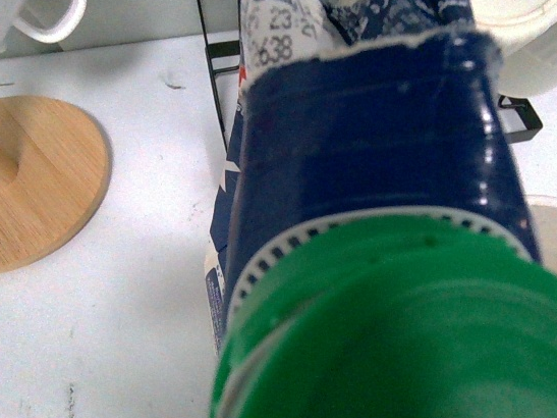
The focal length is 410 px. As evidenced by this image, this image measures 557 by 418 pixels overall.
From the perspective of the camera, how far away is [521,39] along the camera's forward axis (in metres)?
0.136

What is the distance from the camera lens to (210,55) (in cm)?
31.7

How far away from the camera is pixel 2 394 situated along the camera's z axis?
210 millimetres

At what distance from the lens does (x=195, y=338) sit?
224 millimetres

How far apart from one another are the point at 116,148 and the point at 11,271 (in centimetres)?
9.9

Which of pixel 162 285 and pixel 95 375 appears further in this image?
pixel 162 285

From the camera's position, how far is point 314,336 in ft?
0.198

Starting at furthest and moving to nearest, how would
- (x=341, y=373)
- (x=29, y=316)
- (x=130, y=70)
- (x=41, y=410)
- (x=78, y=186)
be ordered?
(x=130, y=70)
(x=78, y=186)
(x=29, y=316)
(x=41, y=410)
(x=341, y=373)

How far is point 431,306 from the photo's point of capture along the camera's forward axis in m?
0.058

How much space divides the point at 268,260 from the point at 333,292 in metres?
0.012

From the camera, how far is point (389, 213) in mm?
60

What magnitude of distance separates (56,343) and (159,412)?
0.068 metres

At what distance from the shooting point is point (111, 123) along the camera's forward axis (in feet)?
0.956

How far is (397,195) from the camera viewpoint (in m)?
0.059

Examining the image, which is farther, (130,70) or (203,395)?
(130,70)

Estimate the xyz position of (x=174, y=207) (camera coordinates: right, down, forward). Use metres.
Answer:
(-0.066, -0.001, 0.262)

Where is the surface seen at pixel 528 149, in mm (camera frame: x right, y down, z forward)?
(185, -44, 290)

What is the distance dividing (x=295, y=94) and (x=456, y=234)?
0.105ft

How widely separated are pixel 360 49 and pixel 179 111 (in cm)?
25.8

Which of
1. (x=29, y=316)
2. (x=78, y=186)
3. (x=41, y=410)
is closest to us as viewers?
(x=41, y=410)

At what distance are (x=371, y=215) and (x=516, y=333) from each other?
0.093 ft

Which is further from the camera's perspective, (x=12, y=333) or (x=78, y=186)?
(x=78, y=186)

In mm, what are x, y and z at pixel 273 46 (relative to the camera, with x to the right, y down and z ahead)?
(-1, -25, 63)
